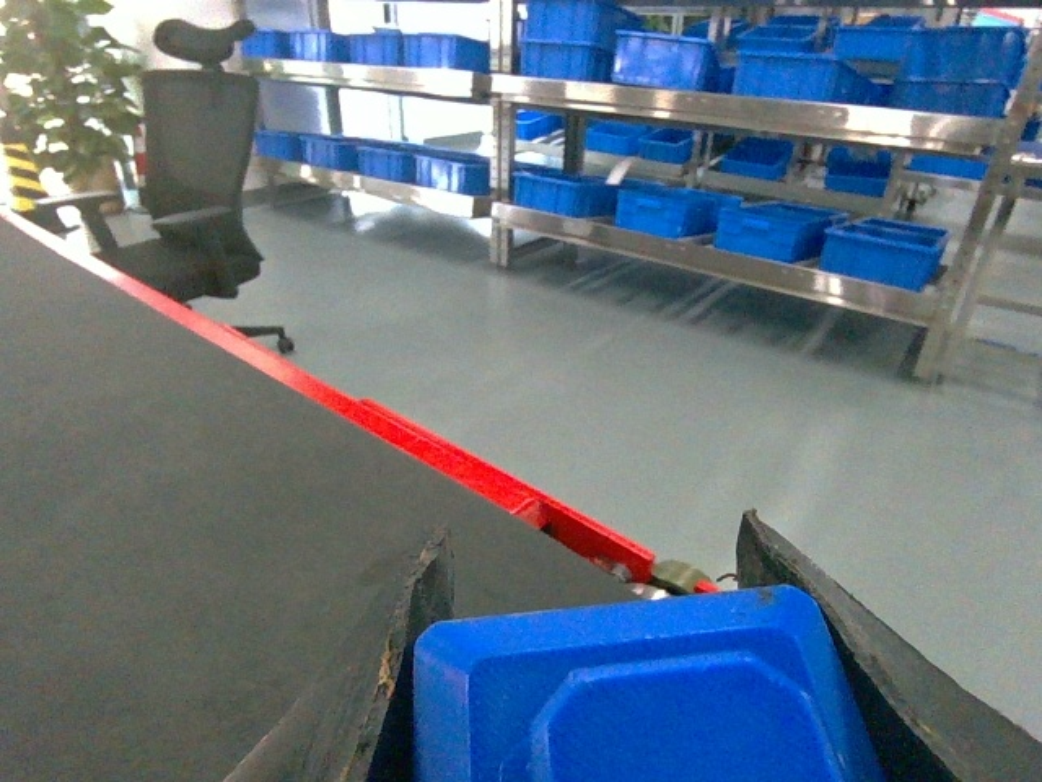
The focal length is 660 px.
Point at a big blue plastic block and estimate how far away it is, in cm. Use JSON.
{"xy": [722, 685], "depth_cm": 6.3}
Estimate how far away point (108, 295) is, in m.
0.86
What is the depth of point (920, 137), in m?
2.05
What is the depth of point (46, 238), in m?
1.04
